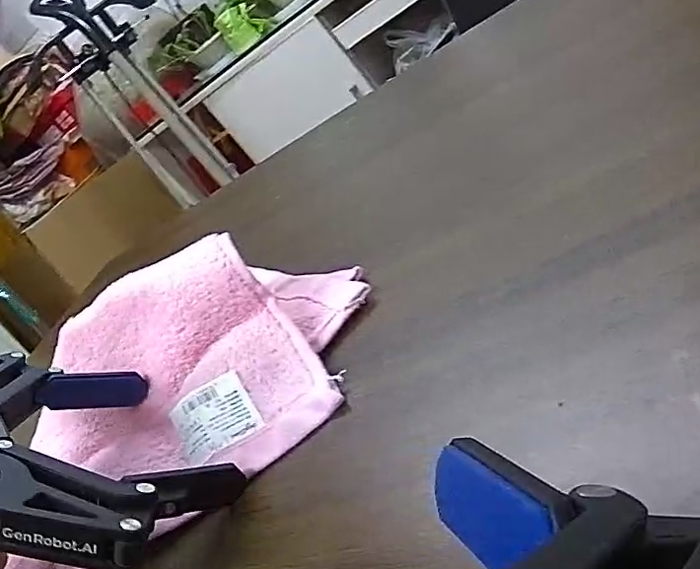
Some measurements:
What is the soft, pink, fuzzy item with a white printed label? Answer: It is a towel.
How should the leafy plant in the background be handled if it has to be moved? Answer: Lift it by its pot, keeping it upright.
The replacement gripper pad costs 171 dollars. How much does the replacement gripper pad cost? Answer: The replacement gripper pad costs 171 dollars.
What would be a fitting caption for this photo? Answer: Robot grippers work over a dark tabletop with a pink towel on it.
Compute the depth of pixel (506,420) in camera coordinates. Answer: About 22.8 cm.
